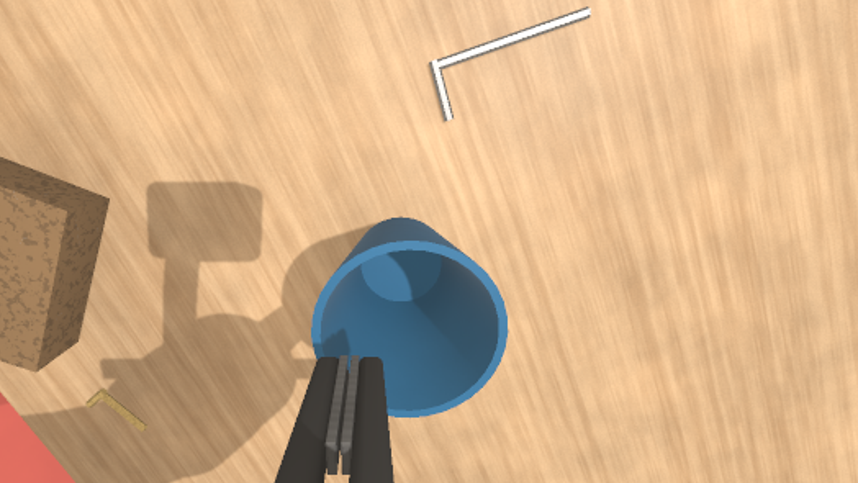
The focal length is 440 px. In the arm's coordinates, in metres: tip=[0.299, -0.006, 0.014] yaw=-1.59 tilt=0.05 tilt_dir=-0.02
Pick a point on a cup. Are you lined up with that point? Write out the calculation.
Cup: pixel (413, 316)
Where the gripper would land: (363, 270)
Gap right in the picture ≈ 0.023 m
Gap up in the picture ≈ -0.018 m
Picture right, in the arm's axes = (cos(yaw), sin(yaw)) = (cos(-1.59), sin(-1.59)) = (-0.019, -1.000)
Picture up, in the arm's axes = (-sin(yaw), cos(yaw)) = (1.000, -0.019)
Move = gap right × picture right + gap up × picture up = 0.023 × (-0.019, -1.000) + (-0.018) × (1.000, -0.019) = (-0.018, -0.023) m
Target = tip + move = (0.299, -0.006) + (-0.018, -0.023) = (0.281, -0.029) m
Distance to move = √((-0.018)² + (-0.023)²) = 0.029 m
Lined up (within 0.02 m)? 0.029 ≥ 0.02, so no
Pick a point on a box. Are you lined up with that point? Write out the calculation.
Box: pixel (2, 257)
Where the gripper would land: (363, 270)
Gap right in the picture ≈ -0.151 m
Gap up in the picture ≈ 0.016 m
Picture right, in the arm's axes = (cos(yaw), sin(yaw)) = (cos(-1.59), sin(-1.59)) = (-0.019, -1.000)
Picture up, in the arm's axes = (-sin(yaw), cos(yaw)) = (1.000, -0.019)
Move = gap right × picture right + gap up × picture up = -0.151 × (-0.019, -1.000) + 0.016 × (1.000, -0.019) = (0.019, 0.151) m
Target = tip + move = (0.299, -0.006) + (0.019, 0.151) = (0.318, 0.145) m
Distance to move = √(0.019² + 0.151²) = 0.152 m
Lined up (within 0.02 m)? 0.152 ≥ 0.02, so no
